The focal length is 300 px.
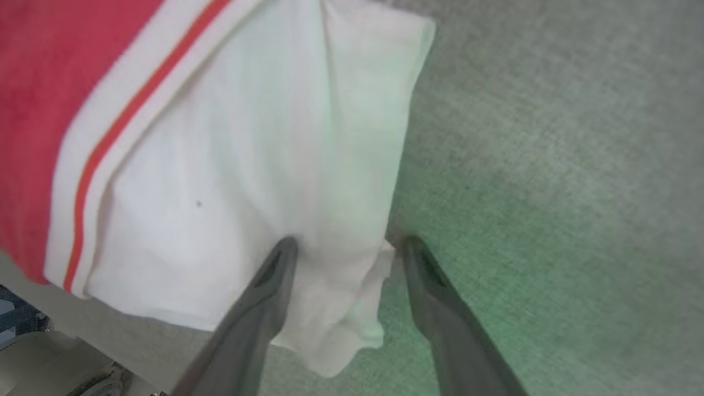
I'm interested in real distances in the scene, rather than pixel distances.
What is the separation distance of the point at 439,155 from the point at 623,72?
51mm

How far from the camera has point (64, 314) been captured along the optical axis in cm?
13.0

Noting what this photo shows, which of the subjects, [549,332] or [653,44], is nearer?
[653,44]

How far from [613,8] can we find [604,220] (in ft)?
0.186

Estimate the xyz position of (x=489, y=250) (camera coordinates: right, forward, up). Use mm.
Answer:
(42, 92, -16)

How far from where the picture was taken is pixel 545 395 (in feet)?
0.340

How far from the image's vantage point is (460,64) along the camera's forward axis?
0.080 meters

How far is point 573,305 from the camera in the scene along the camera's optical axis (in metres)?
0.094

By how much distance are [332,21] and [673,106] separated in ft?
0.307

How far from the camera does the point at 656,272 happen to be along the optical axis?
88 millimetres

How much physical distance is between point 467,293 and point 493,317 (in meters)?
0.012

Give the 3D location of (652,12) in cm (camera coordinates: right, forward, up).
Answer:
(7.7, 7.3, 4.7)

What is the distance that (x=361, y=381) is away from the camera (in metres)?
0.113

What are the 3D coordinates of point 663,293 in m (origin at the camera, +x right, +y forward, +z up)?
(0.095, 0.089, -0.029)

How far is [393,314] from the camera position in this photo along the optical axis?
10.2 centimetres

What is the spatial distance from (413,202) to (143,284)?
0.342 ft

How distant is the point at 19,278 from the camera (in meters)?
0.127

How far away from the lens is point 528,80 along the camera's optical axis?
7.9 cm

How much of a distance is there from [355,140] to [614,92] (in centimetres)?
7.0
